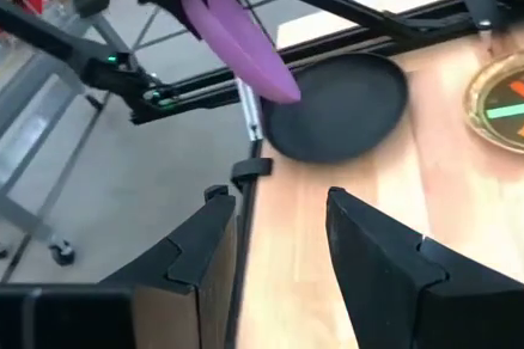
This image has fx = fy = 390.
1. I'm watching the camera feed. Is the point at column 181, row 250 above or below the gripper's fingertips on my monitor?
The point at column 181, row 250 appears below the gripper's fingertips in the image.
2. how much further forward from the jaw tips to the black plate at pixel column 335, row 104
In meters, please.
The black plate at pixel column 335, row 104 is 0.422 meters ahead.
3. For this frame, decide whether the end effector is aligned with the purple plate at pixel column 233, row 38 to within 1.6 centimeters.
no
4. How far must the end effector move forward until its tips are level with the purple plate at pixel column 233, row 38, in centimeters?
Around 29.0 centimeters to go.
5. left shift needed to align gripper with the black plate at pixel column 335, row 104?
no
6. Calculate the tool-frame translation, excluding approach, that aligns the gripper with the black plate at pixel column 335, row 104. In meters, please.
Shift 0.109 meters to the right and 0.091 meters down.
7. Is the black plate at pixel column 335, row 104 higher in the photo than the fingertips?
Yes.
